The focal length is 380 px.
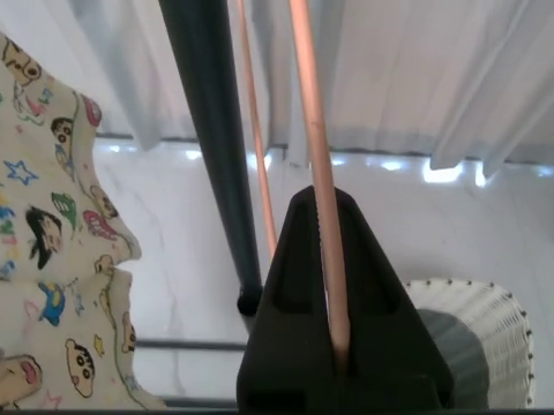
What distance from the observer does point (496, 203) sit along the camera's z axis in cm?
125.5

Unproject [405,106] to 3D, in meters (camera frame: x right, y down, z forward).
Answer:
(0.409, -0.321, 1.167)

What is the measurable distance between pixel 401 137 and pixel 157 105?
2.748ft

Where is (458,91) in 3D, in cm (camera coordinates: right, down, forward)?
(54.9, -35.0, 110.0)

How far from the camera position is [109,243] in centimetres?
40.5

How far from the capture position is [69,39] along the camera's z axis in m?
1.075

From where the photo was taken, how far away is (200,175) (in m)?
1.312

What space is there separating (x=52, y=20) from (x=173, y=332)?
92.5 centimetres

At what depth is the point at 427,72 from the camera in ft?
3.443

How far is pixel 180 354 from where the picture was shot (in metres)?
1.031

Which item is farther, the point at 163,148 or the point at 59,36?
the point at 163,148

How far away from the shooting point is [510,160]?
4.389ft

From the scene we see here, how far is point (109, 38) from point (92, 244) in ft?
2.886

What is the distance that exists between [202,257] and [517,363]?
2.803 feet

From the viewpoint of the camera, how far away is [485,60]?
0.999 meters

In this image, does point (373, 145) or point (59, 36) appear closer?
point (59, 36)

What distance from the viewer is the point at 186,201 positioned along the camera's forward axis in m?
1.267

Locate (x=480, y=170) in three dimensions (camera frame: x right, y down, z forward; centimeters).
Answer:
(74.0, -13.6, 132.2)

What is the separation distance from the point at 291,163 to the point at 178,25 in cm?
122.3

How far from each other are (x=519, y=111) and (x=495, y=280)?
53.6 cm

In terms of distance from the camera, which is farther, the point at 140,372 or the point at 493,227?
the point at 493,227
